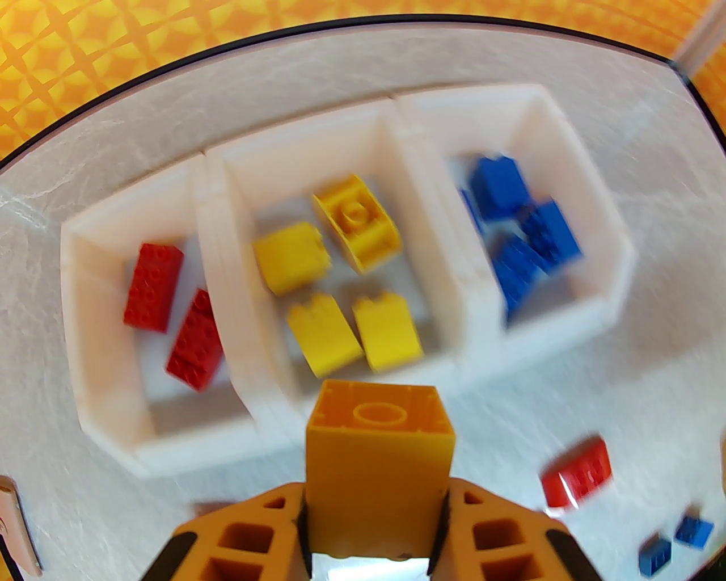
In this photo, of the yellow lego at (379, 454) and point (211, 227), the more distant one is point (211, 227).
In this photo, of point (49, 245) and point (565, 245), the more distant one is point (49, 245).
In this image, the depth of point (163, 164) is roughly 0.292m.
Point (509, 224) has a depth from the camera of 0.274m.
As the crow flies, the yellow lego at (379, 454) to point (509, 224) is 0.248m.
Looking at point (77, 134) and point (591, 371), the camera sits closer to point (591, 371).
